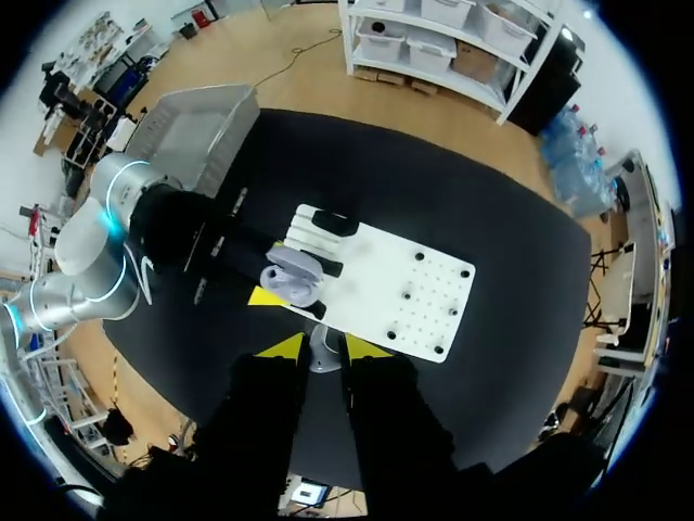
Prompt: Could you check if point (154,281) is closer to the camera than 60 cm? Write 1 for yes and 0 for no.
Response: 1

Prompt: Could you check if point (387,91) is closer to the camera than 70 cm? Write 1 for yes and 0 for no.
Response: 0

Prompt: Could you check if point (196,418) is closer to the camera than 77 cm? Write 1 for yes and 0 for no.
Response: 1

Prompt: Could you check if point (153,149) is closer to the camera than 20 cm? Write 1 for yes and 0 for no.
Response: 0

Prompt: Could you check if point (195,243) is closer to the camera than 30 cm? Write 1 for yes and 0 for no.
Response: 1

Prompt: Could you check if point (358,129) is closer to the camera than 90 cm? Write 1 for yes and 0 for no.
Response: 1

